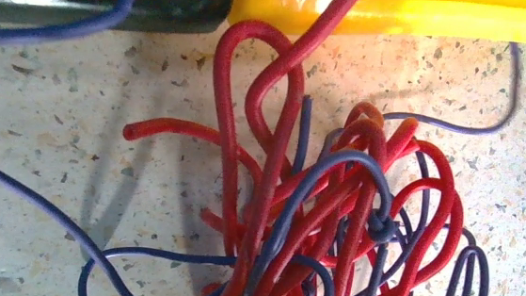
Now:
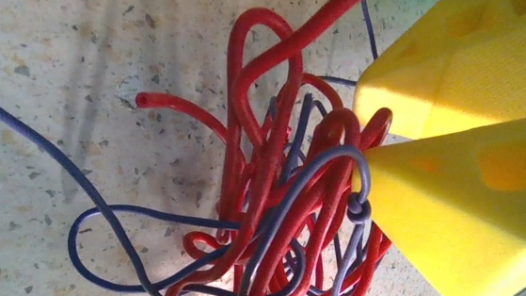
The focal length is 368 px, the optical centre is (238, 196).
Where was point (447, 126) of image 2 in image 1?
out of view
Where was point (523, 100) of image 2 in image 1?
out of view
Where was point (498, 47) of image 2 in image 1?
out of view
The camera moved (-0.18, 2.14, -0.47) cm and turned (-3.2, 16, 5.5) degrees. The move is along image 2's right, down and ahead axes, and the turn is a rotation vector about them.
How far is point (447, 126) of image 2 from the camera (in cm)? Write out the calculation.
In image 1: out of view, so can't triangulate
Depth ≈ 9.8 cm
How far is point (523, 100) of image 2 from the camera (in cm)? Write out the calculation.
In image 1: out of view, so can't triangulate
Depth ≈ 8.7 cm
